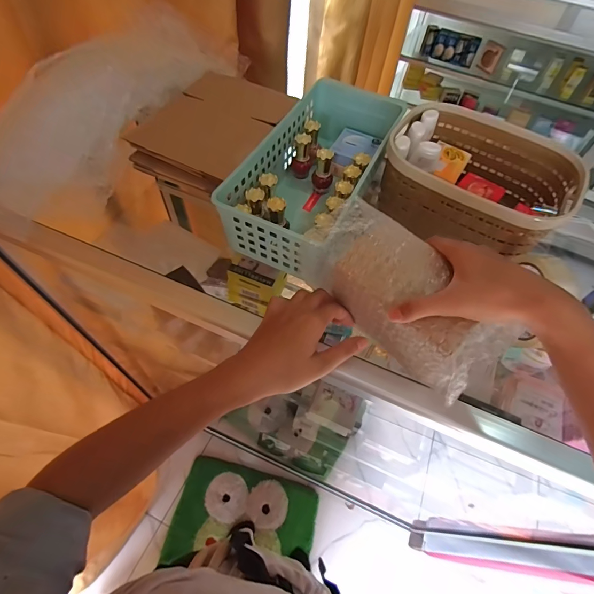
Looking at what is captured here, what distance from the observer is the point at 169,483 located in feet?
3.976

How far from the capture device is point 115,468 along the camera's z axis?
0.297m

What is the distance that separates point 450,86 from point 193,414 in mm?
1804

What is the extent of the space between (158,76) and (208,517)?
1.218 m

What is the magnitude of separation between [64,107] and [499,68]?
65.39 inches

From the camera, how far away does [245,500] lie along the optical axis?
3.842 feet

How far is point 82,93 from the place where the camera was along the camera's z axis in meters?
0.446

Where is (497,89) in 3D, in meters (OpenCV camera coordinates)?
(0.862, -0.892, 1.492)

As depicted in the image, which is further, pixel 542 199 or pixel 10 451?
pixel 10 451

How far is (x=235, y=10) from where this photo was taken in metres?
0.576

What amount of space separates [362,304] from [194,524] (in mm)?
1136

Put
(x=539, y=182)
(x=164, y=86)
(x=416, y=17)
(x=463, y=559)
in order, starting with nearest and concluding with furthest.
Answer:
(x=539, y=182) < (x=164, y=86) < (x=463, y=559) < (x=416, y=17)

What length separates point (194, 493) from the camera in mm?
1166

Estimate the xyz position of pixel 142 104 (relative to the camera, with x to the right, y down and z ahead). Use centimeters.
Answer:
(-22.9, -28.4, 51.3)

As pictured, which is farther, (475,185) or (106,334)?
(106,334)

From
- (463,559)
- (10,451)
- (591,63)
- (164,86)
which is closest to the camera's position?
(164,86)

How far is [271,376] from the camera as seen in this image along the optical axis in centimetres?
30.8

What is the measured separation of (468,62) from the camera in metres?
1.461

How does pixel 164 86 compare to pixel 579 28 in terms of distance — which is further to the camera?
pixel 579 28

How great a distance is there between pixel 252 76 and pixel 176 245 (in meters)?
0.353

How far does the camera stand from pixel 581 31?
1.198 metres

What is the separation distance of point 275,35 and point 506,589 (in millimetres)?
1479

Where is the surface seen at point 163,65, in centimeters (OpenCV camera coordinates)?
(-19.6, -33.9, 50.9)
